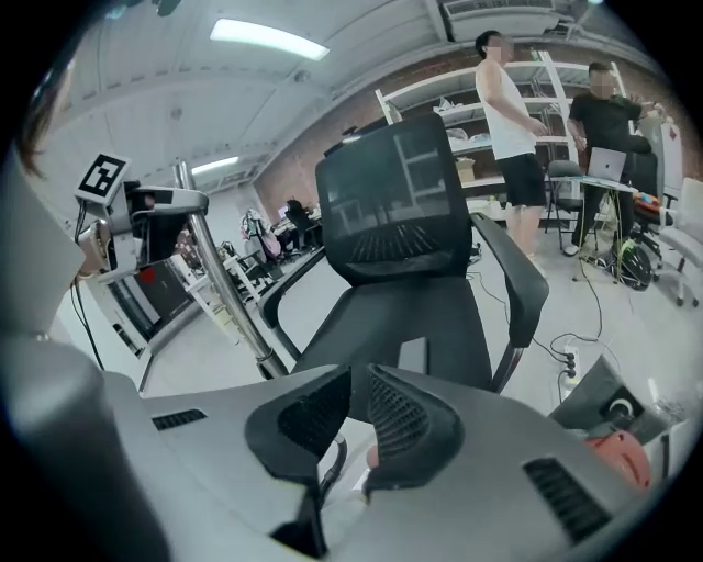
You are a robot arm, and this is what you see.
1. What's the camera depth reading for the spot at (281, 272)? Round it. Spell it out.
Three hundred eight centimetres
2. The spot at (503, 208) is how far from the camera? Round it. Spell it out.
One hundred sixty-one centimetres
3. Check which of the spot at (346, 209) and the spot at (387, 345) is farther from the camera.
The spot at (346, 209)
